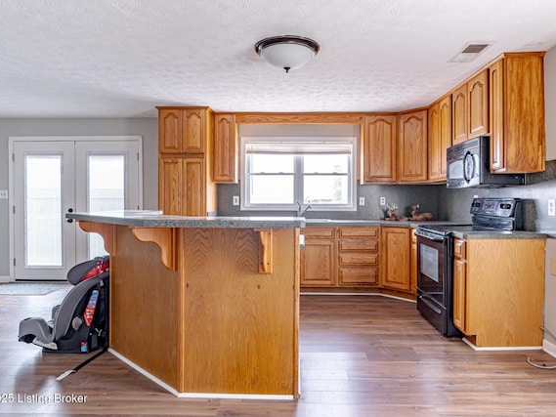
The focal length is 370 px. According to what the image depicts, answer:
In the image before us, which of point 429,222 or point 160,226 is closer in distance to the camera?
point 160,226

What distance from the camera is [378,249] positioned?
4.27 metres

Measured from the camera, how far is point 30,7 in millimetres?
2127

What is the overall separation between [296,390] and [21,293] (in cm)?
389

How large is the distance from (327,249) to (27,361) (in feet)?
9.63

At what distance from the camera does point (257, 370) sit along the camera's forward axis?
2.01m

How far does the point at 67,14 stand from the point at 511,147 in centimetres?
309

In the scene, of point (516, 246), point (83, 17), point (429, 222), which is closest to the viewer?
point (83, 17)

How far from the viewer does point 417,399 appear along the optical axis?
78.6 inches

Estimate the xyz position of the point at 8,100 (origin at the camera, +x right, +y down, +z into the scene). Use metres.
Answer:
(-2.92, -1.17, 4.06)

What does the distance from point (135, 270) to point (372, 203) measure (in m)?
3.26

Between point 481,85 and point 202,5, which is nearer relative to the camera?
point 202,5

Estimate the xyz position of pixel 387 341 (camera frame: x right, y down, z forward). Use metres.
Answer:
(0.86, 1.04, 2.84)

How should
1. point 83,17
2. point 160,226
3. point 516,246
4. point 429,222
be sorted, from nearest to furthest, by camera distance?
1. point 160,226
2. point 83,17
3. point 516,246
4. point 429,222

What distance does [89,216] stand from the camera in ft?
7.45

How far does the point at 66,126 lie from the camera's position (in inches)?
195

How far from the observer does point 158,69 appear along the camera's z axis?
3076mm

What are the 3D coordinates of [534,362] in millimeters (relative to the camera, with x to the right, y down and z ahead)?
(1736, 1046, 2423)

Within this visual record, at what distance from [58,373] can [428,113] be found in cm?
420

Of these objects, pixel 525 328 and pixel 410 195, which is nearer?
pixel 525 328

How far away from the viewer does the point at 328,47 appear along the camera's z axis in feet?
8.48

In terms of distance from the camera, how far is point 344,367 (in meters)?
2.39

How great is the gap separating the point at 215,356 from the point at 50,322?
1564mm
